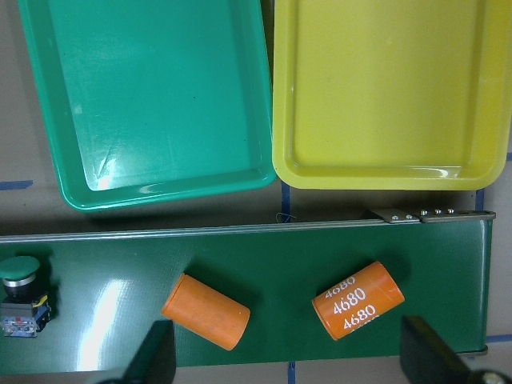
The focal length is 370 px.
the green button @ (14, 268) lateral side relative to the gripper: Left.
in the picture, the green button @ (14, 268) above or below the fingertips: Above.
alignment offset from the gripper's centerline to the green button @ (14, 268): 26 cm to the left, 4 cm down.
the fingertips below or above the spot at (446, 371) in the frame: Above.
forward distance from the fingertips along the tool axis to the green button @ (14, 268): 21 cm.
